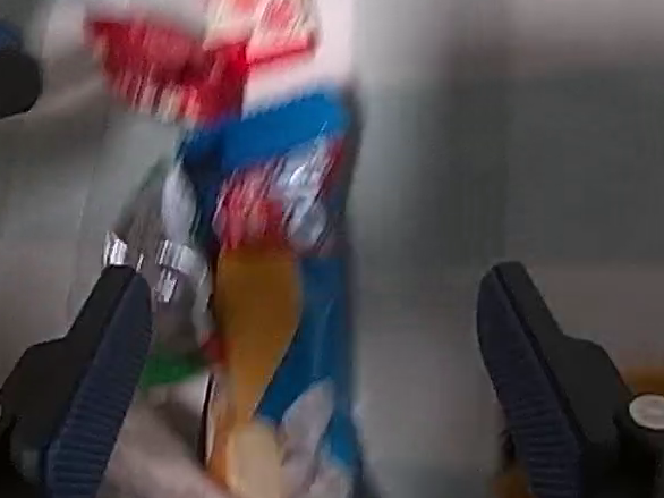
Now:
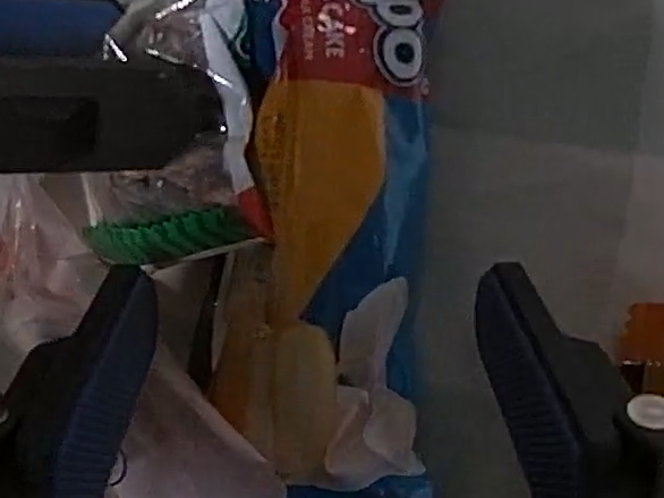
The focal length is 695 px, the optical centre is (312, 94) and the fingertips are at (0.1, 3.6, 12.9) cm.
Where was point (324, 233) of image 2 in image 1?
[263, 356]
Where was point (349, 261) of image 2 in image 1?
[284, 373]
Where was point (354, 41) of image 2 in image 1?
[273, 217]
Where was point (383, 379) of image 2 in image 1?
[319, 454]
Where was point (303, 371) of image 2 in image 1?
[259, 453]
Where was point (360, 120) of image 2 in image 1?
[281, 275]
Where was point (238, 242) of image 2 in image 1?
[208, 368]
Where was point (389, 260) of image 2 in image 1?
[316, 368]
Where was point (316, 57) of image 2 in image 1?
[248, 233]
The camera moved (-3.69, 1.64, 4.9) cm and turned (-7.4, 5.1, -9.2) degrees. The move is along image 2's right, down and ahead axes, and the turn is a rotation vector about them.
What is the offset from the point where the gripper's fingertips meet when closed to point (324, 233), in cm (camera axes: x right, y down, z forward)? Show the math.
Same point in image 1: (263, 356)
Lens distortion: large, but it mostly cancels out here
Without the rotation = (263, 356) rotated by (7.4, -5.1, 9.2) degrees = (170, 245)
Parallax in x = 170 - 324 = -154 px
Pixels from centre = 170 - 312 = -142 px
Depth = (focal length * move right - pixels from centre * move ahead) / parallax = (695 * (-3.69) - (-142) * 4.9) / (-154) = (-2564.55 - (-695.8)) / (-154) = -1868.75 / (-154) = 12.1 cm
Right of the camera = (x - centre x) * depth / focal length = (324 - 312) * 12.1 / 695 = 0.2 cm
Down from the camera = (y - centre y) * depth / focal length = (233 - 94) * 12.1 / 695 = 2.4 cm
Offset = (right, down, depth) - fingertips = (0.2, 2.4, 12.1) - (0.1, 3.6, 12.9) = (0.1, -1.2, -0.8) cm
Between the fingers? maybe
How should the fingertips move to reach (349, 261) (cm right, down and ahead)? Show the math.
Same point in image 1: (284, 373)
Lens distortion: large, but it mostly cancels out here
Without the rotation = (284, 373) rotated by (7.4, -5.1, 9.2) degrees = (188, 263)
Parallax in x = 188 - 349 = -161 px
Pixels from centre = 188 - 312 = -124 px
Depth = (focal length * move right - pixels from centre * move ahead) / parallax = (695 * (-3.69) - (-124) * 4.9) / (-161) = (-2564.55 - (-607.6)) / (-161) = -1956.95 / (-161) = 12.2 cm
Right of the camera = (x - centre x) * depth / focal length = (349 - 312) * 12.2 / 695 = 0.6 cm
Down from the camera = (y - centre y) * depth / focal length = (261 - 94) * 12.2 / 695 = 2.9 cm
Offset = (right, down, depth) - fingertips = (0.6, 2.9, 12.2) - (0.1, 3.6, 12.9) = (0.5, -0.7, -0.7) cm
Between the fingers? yes
